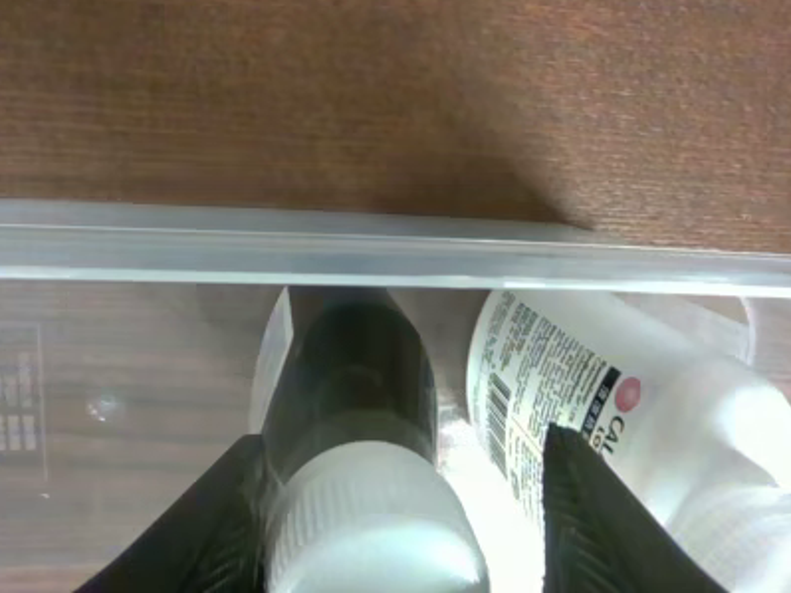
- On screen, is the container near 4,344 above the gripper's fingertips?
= yes
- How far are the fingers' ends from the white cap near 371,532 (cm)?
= 2.3
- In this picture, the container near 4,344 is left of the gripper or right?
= left
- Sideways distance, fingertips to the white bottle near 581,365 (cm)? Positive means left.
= -4.2
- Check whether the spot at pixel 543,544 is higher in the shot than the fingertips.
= no
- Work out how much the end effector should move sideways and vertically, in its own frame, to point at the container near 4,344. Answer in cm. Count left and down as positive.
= 10.8, 3.4
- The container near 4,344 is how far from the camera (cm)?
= 18.4
